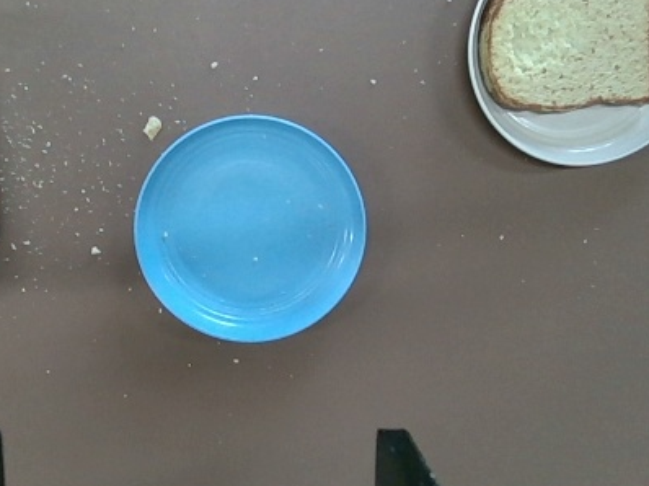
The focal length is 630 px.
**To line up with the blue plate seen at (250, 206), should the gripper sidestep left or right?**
right

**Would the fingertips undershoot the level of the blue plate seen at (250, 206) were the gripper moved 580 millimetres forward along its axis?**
no

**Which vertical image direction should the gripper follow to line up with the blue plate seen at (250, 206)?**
up

